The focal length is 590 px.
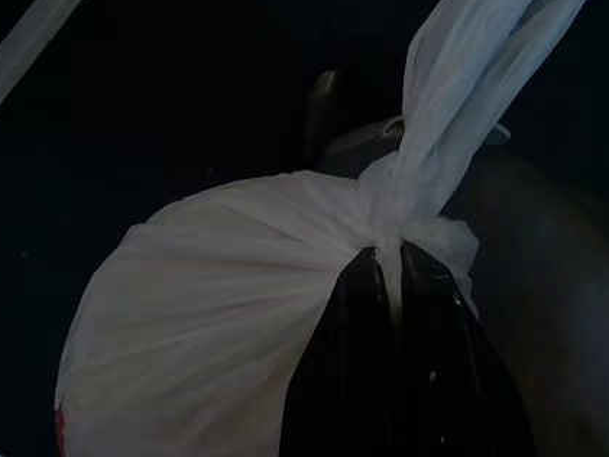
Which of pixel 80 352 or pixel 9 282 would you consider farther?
pixel 9 282

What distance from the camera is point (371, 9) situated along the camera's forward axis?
0.608m

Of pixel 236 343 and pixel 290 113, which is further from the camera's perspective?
pixel 290 113

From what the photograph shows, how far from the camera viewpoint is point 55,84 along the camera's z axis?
0.599 meters

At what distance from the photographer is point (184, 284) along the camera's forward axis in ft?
0.414

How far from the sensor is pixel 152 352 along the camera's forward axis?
0.123 meters

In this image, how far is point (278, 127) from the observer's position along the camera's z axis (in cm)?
63.4

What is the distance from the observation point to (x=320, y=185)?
0.420 ft

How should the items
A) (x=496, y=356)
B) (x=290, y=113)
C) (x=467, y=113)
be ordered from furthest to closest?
(x=290, y=113)
(x=467, y=113)
(x=496, y=356)

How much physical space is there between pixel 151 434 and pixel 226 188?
54mm

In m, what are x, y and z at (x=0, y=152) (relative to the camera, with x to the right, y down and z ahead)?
(-0.304, -0.077, 0.613)

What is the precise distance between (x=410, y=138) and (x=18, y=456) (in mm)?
758

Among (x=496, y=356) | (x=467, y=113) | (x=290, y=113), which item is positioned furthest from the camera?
(x=290, y=113)

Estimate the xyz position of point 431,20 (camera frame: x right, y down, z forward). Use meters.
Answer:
(0.025, -0.041, 0.113)

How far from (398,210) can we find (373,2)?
1.798ft

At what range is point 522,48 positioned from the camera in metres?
0.118

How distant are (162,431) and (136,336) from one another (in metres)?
0.020

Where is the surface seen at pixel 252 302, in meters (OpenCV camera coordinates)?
(-0.010, 0.015, 0.119)

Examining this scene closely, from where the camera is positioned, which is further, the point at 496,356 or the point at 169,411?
the point at 169,411

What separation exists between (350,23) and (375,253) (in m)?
0.548

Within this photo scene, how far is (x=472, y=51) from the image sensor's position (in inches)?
4.17

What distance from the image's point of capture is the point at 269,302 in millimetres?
118
